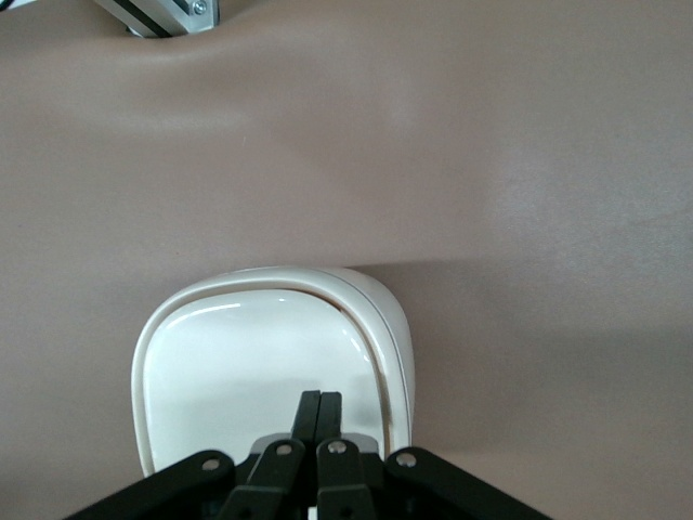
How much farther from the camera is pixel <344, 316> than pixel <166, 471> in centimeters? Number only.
7.6
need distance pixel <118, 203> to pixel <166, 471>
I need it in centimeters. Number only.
31.6
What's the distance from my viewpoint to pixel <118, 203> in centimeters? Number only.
35.6
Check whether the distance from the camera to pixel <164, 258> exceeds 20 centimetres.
yep
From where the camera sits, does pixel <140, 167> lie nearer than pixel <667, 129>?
nope
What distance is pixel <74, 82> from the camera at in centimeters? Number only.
36.0
